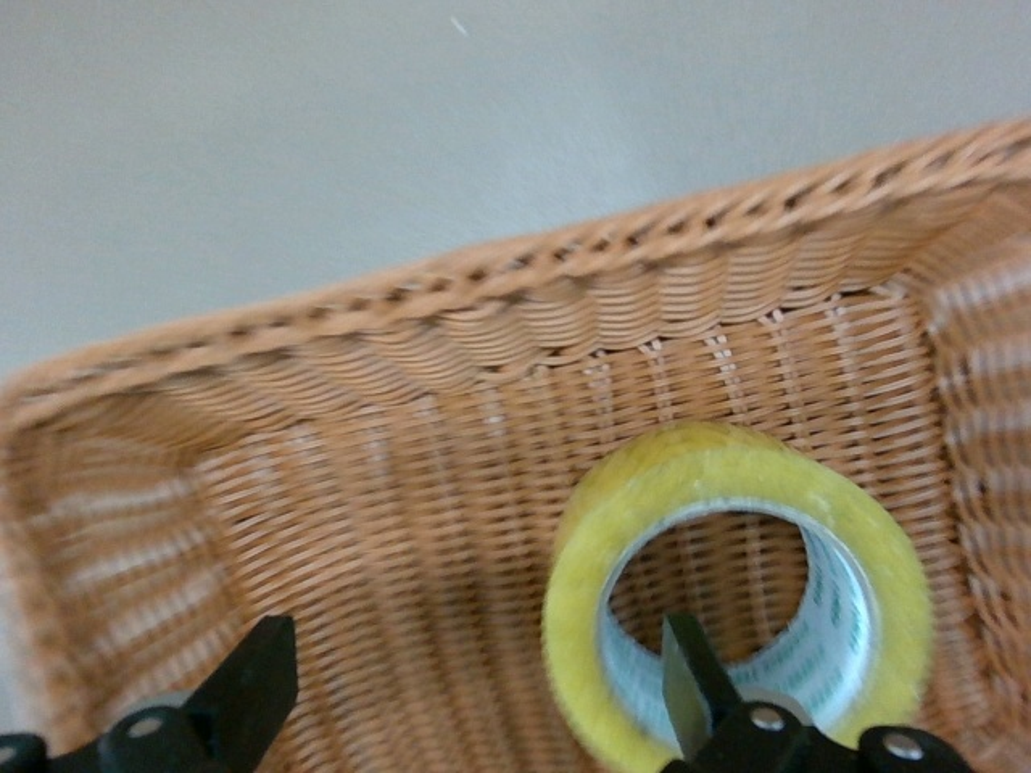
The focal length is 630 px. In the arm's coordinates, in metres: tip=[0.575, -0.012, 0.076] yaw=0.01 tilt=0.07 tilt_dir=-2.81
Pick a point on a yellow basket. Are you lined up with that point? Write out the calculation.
Yellow basket: at (351, 458)
Spot straight below the gripper: (506, 536)
Error right in the picture ~ -0.059 m
Error up in the picture ~ 0.031 m
Picture right, in the arm's axes = (cos(yaw), sin(yaw)) = (cos(0.01), sin(0.01)) = (1.000, 0.010)
Picture up, in the arm's axes = (-sin(yaw), cos(yaw)) = (-0.010, 1.000)
Move = error right * picture right + error up * picture up = -0.059 * (1.000, 0.010) + 0.031 * (-0.010, 1.000) = (-0.059, 0.030) m
New position = tip + move = (0.575, -0.012) + (-0.059, 0.030) = (0.516, 0.018) m
Length of the move = sqrt((-0.059)**2 + 0.030**2) = 0.066 m
Lined up (within 0.02 m)? 0.066 >= 0.02, so no
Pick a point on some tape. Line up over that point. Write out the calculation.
Tape: at (849, 656)
Spot straight below the gripper: (506, 536)
Error right in the picture ~ 0.110 m
Error up in the picture ~ -0.024 m
Picture right, in the arm's axes = (cos(yaw), sin(yaw)) = (cos(0.01), sin(0.01)) = (1.000, 0.010)
Picture up, in the arm's axes = (-sin(yaw), cos(yaw)) = (-0.010, 1.000)
Move = error right * picture right + error up * picture up = 0.110 * (1.000, 0.010) + (-0.024) * (-0.010, 1.000) = (0.110, -0.023) m
New position = tip + move = (0.575, -0.012) + (0.110, -0.023) = (0.685, -0.035) m
Length of the move = sqrt(0.110**2 + (-0.023)**2) = 0.112 m
Lined up before moving (within 0.02 m)? 0.112 >= 0.02, so no
